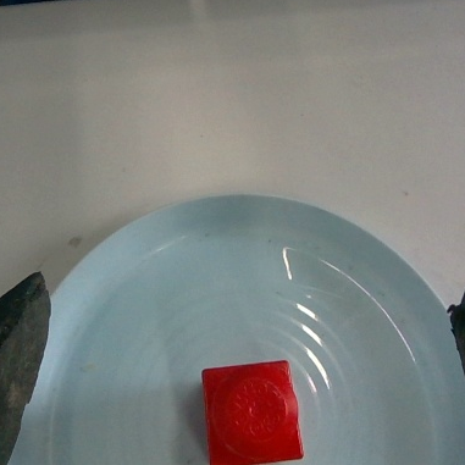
How far off is the pale blue plate from the fingertips in each gripper direction? Answer in a sentence.
I'd say 2.2 cm to the left, 10.0 cm down and 6.1 cm forward.
Before grasping the small red block, what lateral and vertical alignment move is needed? Answer in a sentence.
You'd go 0.5 cm to the right and 6.6 cm down.
What is the depth gap between the gripper fingertips and the small red block, along the approach direction only? Tell me briefly.
1.8 cm forward.
